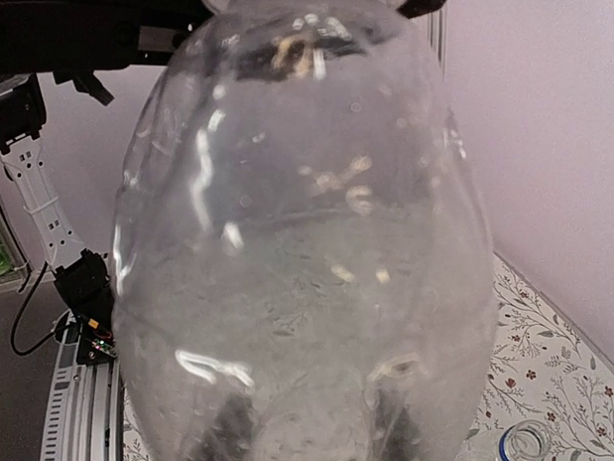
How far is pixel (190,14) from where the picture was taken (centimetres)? Pixel (190,14) sits about 10.1 cm away.
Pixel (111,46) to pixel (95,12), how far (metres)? Around 0.012 m, point to point.
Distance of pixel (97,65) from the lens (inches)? Roughly 3.0 in.
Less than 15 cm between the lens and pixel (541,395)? no
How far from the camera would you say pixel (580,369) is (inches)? Roughly 14.6 in.
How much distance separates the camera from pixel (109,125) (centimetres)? The depth is 55.2 cm.
